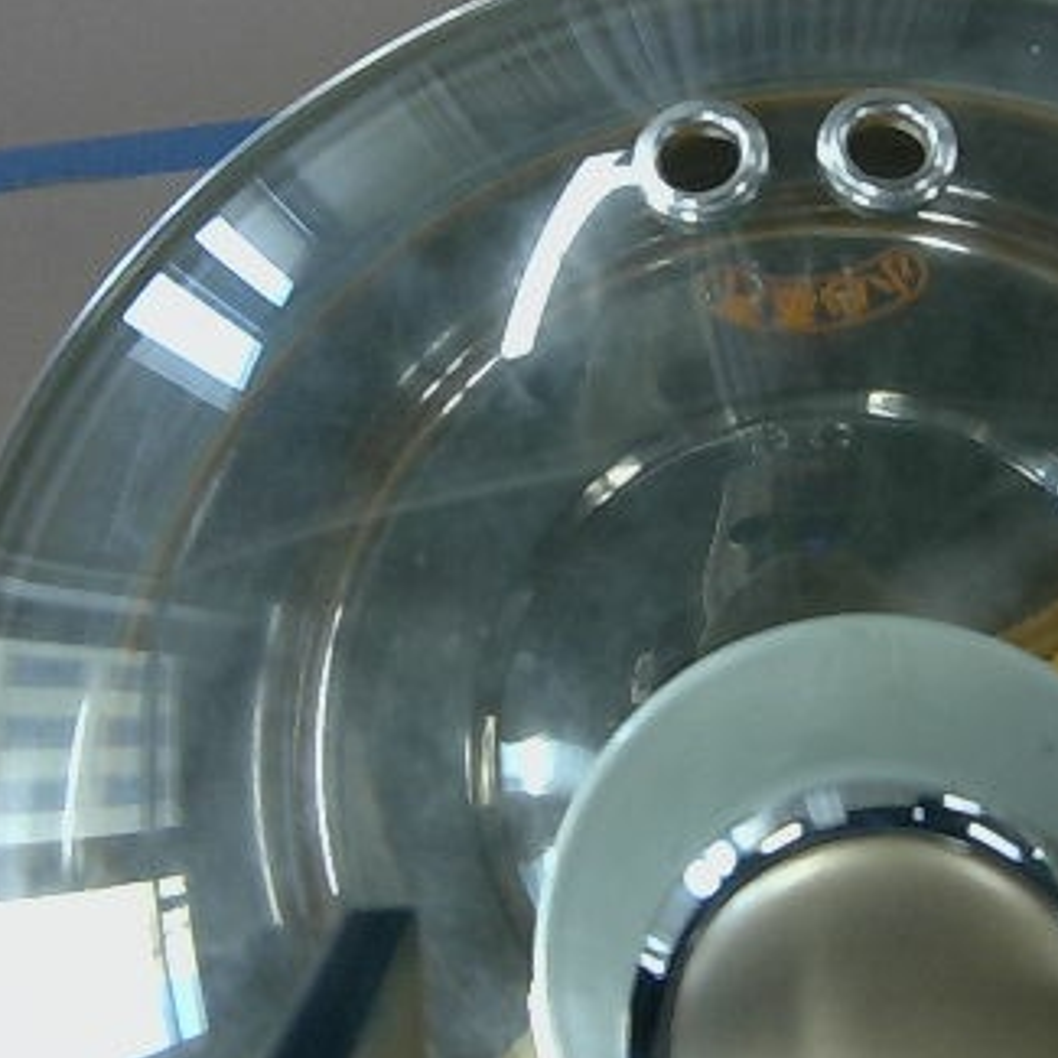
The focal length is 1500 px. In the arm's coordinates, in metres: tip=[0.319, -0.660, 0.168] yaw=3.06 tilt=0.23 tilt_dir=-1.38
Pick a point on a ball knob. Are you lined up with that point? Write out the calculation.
Ball knob: at (893, 1020)
Spot straight below the gripper: (831, 943)
Offset right in the picture ~ 0.005 m
Offset up in the picture ~ 0.002 m
Picture right, in the arm's axes = (cos(yaw), sin(yaw)) = (cos(3.06), sin(3.06)) = (-0.997, 0.082)
Picture up, in the arm's axes = (-sin(yaw), cos(yaw)) = (-0.082, -0.997)
Move = offset right * picture right + offset up * picture up = 0.005 * (-0.997, 0.082) + 0.002 * (-0.082, -0.997) = (-0.005, -0.002) m
New position = tip + move = (0.319, -0.660) + (-0.005, -0.002) = (0.314, -0.662) m
Distance to move = sqrt((-0.005)**2 + (-0.002)**2) = 0.005 m
Lined up (within 0.02 m)? 0.005 < 0.02, so yes
